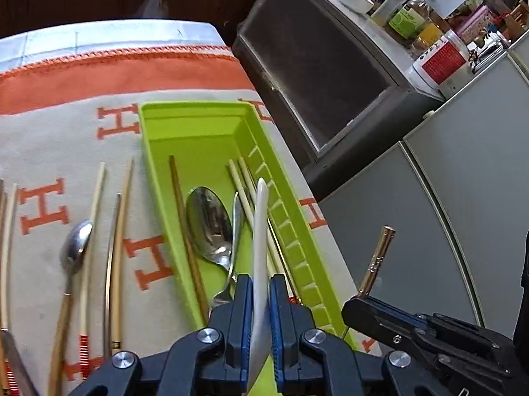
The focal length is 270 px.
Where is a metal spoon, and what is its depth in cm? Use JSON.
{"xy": [211, 233], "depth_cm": 21.8}
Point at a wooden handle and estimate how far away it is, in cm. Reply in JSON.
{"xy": [62, 325], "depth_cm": 15.3}
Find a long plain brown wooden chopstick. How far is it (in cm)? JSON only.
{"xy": [195, 275], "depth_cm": 21.4}
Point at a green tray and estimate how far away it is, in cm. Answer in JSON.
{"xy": [203, 135], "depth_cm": 28.0}
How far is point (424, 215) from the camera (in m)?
0.51
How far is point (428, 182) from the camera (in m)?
0.50
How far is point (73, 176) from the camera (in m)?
0.20
